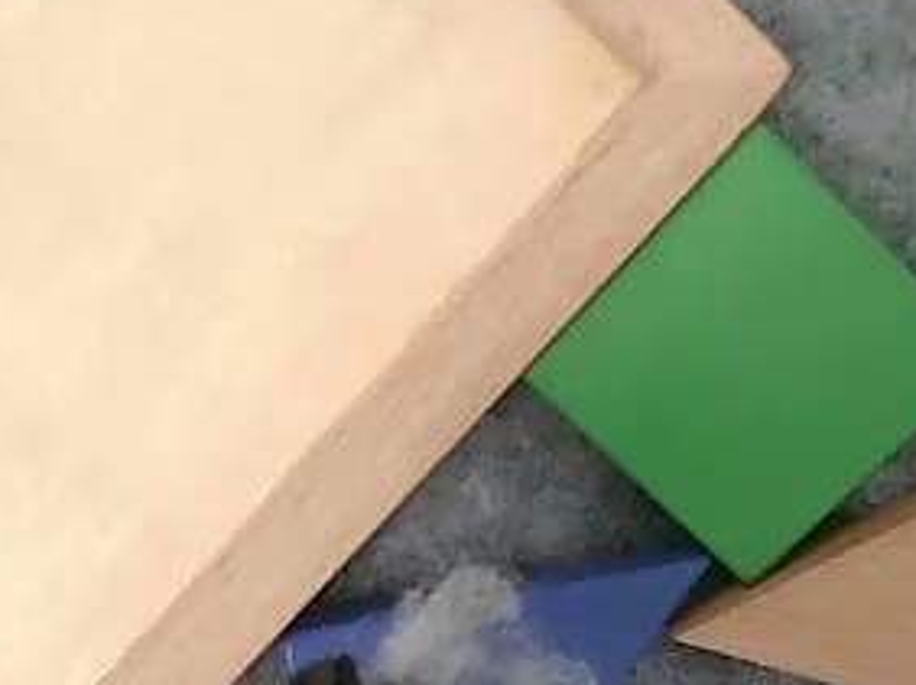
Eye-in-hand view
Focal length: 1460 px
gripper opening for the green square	4 cm
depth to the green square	16 cm
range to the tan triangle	16 cm
